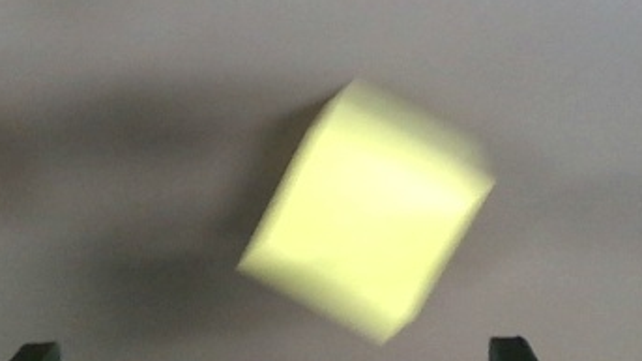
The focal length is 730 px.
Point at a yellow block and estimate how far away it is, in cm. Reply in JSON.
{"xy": [379, 199], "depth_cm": 24.0}
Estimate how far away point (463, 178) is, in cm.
23.6
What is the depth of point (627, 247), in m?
0.30
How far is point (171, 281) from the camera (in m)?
0.33
